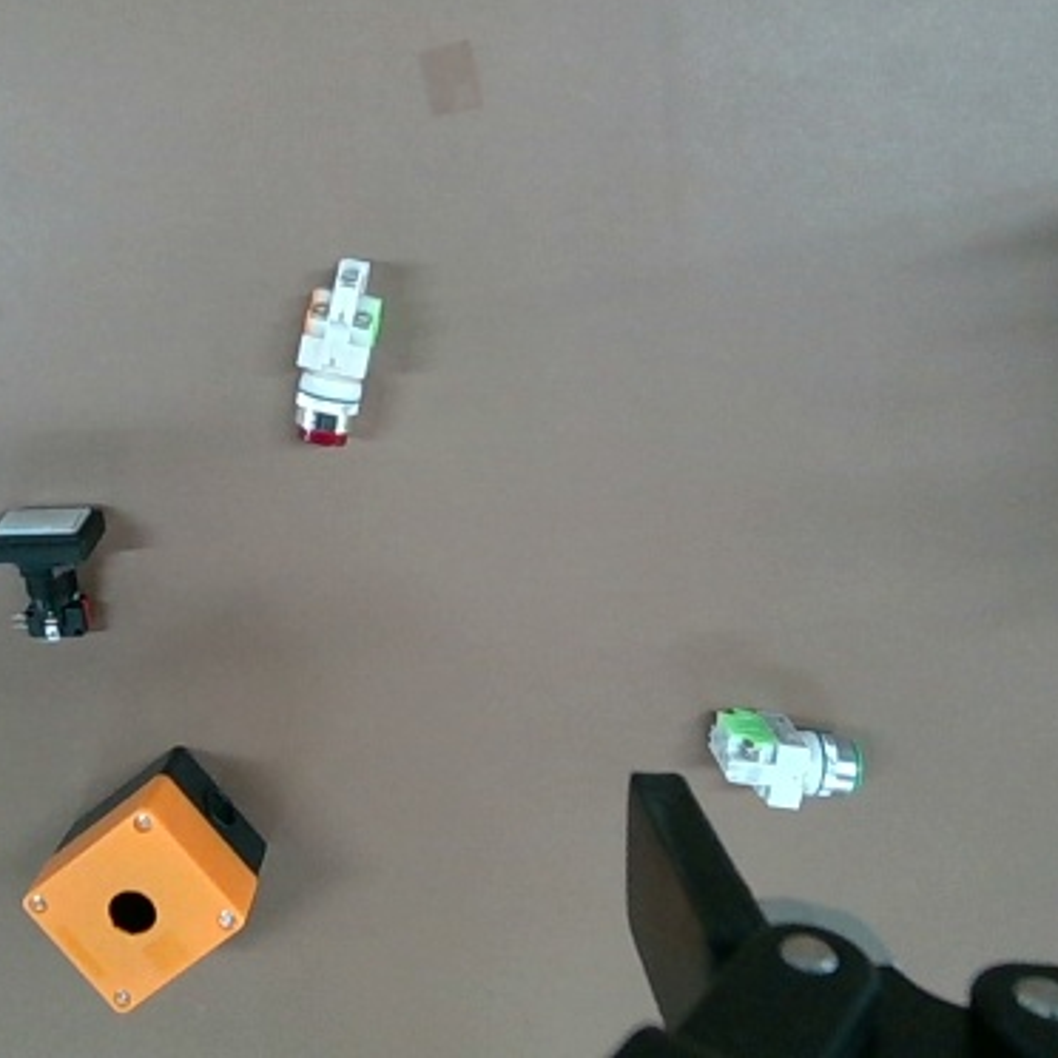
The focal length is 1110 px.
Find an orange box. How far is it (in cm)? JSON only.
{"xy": [152, 874], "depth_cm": 48.6}
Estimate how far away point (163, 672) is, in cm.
54.1
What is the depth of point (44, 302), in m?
0.519
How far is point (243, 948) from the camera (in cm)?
56.0
